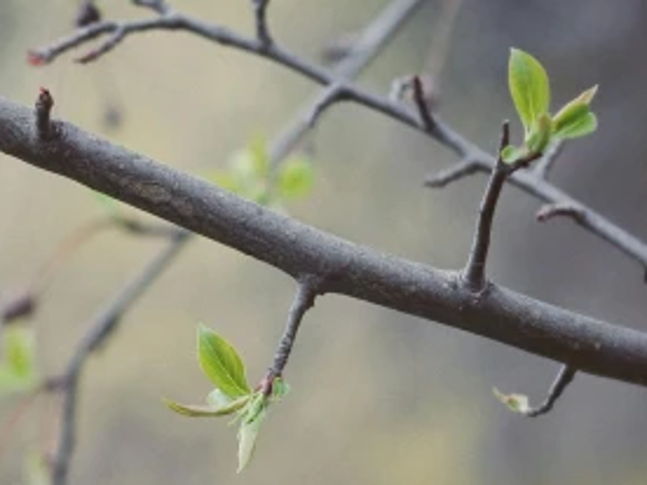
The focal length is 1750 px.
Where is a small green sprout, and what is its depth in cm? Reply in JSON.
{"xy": [233, 392], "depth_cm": 33.3}
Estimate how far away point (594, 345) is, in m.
0.330
